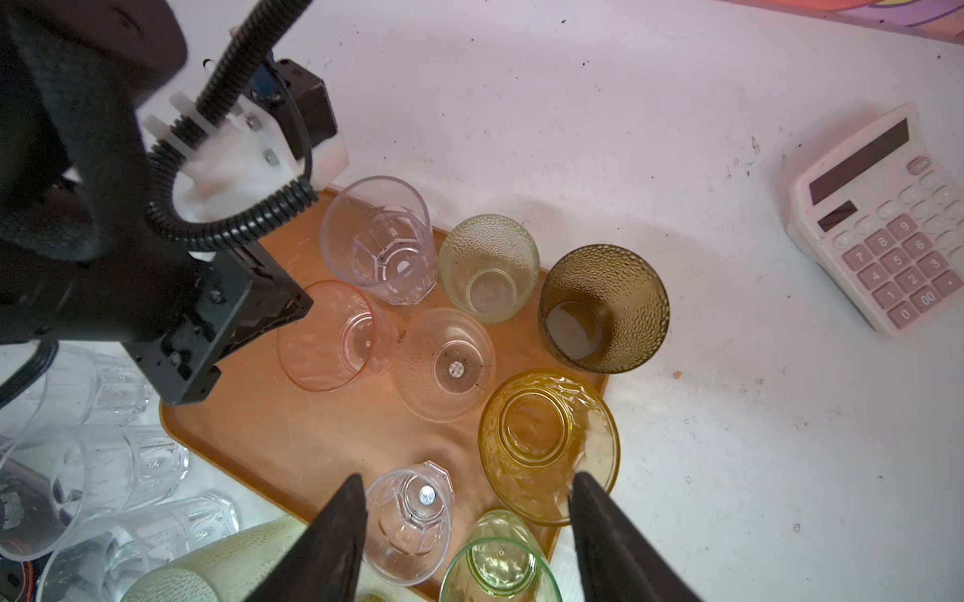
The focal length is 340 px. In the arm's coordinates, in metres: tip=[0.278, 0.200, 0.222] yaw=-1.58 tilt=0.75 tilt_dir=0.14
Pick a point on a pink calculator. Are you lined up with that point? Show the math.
Pink calculator: at (848, 229)
Where the gripper would land if lowered straight down: (483, 443)
Offset right in the picture ≈ 0.294 m
Offset up in the picture ≈ 0.147 m
Picture right, in the arm's axes = (cos(yaw), sin(yaw)) = (cos(-1.58), sin(-1.58)) = (-0.009, -1.000)
Picture up, in the arm's axes = (-sin(yaw), cos(yaw)) = (1.000, -0.009)
Move = offset right × picture right + offset up × picture up = 0.294 × (-0.009, -1.000) + 0.147 × (1.000, -0.009) = (0.144, -0.295) m
Goal = tip + move = (0.278, 0.200) + (0.144, -0.295) = (0.422, -0.095) m
Distance to move = √(0.144² + (-0.295)²) = 0.328 m
Lined up (within 0.02 m)? 0.328 ≥ 0.02, so no
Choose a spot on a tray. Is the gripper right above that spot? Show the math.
Tray: at (289, 440)
Where the gripper would land if lowered straight down: (483, 443)
Offset right in the picture ≈ -0.185 m
Offset up in the picture ≈ -0.009 m
Picture right, in the arm's axes = (cos(yaw), sin(yaw)) = (cos(-1.58), sin(-1.58)) = (-0.009, -1.000)
Picture up, in the arm's axes = (-sin(yaw), cos(yaw)) = (1.000, -0.009)
Move = offset right × picture right + offset up × picture up = -0.185 × (-0.009, -1.000) + (-0.009) × (1.000, -0.009) = (-0.007, 0.185) m
Goal = tip + move = (0.278, 0.200) + (-0.007, 0.185) = (0.271, 0.385) m
Distance to move = √((-0.007)² + 0.185²) = 0.185 m
Lined up (within 0.02 m)? 0.185 ≥ 0.02, so no
